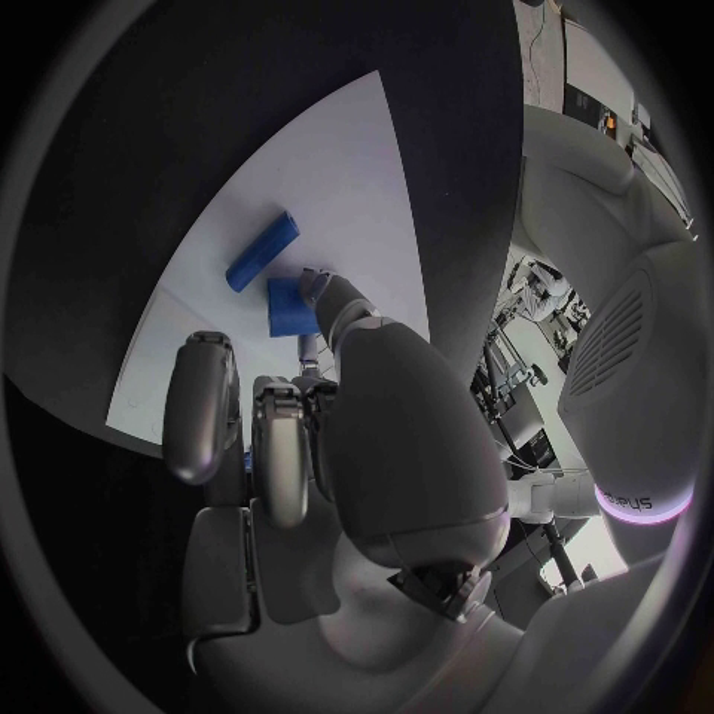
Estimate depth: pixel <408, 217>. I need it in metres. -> 0.139 m
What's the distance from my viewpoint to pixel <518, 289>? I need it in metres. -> 1.867 m
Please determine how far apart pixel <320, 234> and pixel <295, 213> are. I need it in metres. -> 0.022 m
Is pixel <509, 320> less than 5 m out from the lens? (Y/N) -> Y
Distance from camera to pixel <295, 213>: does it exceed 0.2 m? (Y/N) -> N
